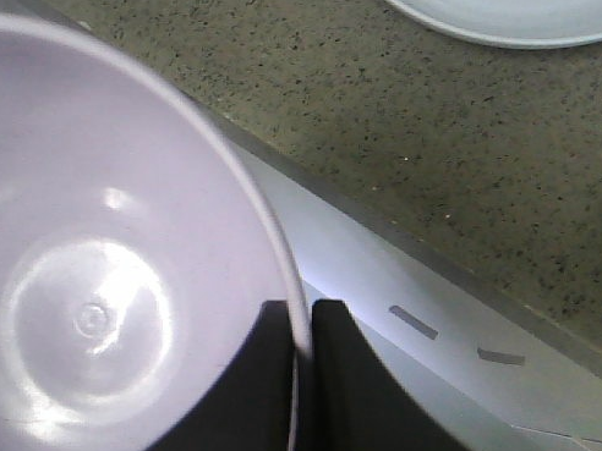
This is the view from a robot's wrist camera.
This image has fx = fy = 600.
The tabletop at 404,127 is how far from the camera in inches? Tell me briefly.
Approximately 11.9 in.
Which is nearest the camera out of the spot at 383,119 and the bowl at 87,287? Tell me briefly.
Looks like the bowl at 87,287.
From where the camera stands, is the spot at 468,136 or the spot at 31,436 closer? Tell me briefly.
That's the spot at 31,436.
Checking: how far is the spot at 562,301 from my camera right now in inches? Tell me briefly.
Its depth is about 10.5 in.
